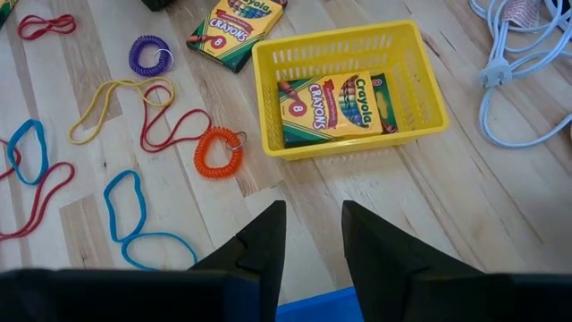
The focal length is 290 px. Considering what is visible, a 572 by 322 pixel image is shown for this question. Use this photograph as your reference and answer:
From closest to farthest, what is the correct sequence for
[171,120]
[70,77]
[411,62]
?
[411,62]
[171,120]
[70,77]

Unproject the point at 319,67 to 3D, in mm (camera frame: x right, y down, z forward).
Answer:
(34, -98, 299)

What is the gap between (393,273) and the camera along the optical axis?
0.214 ft

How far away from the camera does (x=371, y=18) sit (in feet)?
1.11

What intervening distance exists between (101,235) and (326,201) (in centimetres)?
22.3

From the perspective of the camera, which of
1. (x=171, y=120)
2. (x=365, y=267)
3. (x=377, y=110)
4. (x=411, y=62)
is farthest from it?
(x=171, y=120)

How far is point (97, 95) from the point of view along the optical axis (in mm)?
330

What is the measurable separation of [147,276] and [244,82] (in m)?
0.31

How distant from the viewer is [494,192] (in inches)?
10.69

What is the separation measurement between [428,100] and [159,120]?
271mm

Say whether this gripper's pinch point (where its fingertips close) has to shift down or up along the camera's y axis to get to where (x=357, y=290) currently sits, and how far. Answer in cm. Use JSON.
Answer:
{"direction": "down", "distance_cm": 2.0}

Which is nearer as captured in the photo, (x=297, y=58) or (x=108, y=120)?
(x=297, y=58)

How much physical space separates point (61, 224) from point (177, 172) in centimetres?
12.6

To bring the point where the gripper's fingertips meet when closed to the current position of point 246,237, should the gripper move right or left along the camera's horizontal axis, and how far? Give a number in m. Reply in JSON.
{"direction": "left", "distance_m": 0.021}

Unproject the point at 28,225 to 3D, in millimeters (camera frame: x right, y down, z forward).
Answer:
(-261, 64, 290)

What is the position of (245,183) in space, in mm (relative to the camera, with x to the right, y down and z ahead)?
(-41, 21, 289)

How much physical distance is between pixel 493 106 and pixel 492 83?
0.03 metres

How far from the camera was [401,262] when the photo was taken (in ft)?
0.20

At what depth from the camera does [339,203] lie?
0.28 metres

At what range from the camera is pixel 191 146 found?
0.30 metres

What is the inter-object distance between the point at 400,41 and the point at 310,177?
15.7 cm

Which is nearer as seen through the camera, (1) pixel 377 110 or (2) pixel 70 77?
(1) pixel 377 110

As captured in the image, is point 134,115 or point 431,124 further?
point 134,115

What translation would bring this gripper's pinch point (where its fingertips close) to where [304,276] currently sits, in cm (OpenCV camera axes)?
(0.5, 8.4, 15.1)

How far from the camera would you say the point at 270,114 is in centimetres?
26.6

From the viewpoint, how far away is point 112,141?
1.025 feet

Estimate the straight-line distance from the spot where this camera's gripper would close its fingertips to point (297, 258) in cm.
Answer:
17.1
